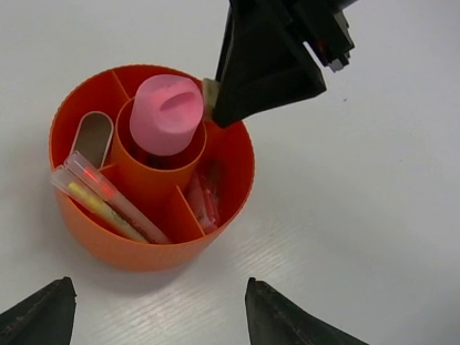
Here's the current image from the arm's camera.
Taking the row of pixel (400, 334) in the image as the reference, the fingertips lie above it.
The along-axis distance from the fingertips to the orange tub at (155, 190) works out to 5.5 inches.
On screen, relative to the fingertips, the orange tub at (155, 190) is higher.
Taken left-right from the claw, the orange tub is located 0.3 inches left.
